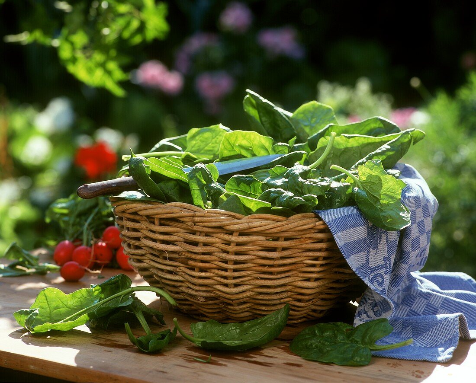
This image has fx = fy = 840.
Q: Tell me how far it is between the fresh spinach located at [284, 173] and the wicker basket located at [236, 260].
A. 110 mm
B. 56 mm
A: A.
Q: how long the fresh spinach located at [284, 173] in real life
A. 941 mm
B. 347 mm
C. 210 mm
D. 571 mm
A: B.
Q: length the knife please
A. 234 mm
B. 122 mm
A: A.
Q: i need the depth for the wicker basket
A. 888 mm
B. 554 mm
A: A.
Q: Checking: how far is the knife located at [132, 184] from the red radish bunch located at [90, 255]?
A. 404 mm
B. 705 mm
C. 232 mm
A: C.
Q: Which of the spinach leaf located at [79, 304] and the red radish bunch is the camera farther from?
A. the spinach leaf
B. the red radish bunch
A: B.
